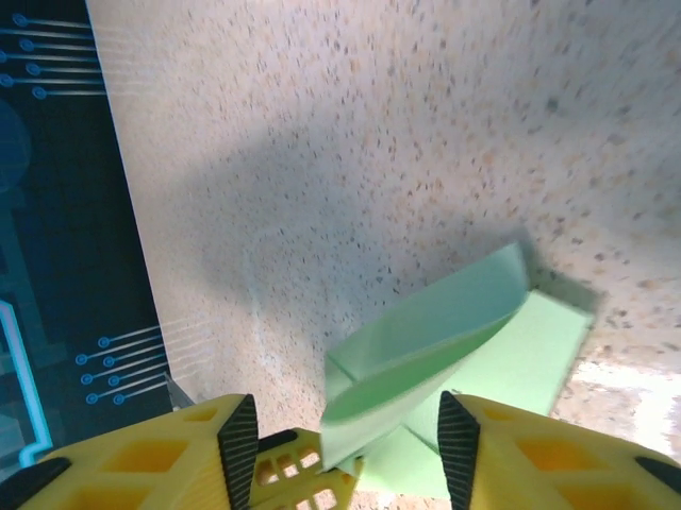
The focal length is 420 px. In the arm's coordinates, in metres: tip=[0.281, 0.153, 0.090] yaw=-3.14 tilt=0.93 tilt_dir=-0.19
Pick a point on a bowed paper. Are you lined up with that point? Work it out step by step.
Bowed paper: pixel (458, 319)
Going straight down, the gripper lands at: (543, 314)
Offset right in the image ≈ -0.022 m
Offset up in the image ≈ -0.006 m
Image right, in the arm's axes = (cos(yaw), sin(yaw)) = (cos(-3.14), sin(-3.14)) = (-1.000, -0.002)
Image up, in the arm's axes = (-sin(yaw), cos(yaw)) = (0.002, -1.000)
Move = offset right × image right + offset up × image up = -0.022 × (-1.000, -0.002) + (-0.006) × (0.002, -1.000) = (0.022, 0.006) m
Target = tip + move = (0.281, 0.153) + (0.022, 0.006) = (0.303, 0.159) m
Distance to move = √(0.022² + 0.006²) = 0.023 m
Lined up (within 0.02 m)? 0.023 ≥ 0.02, so no
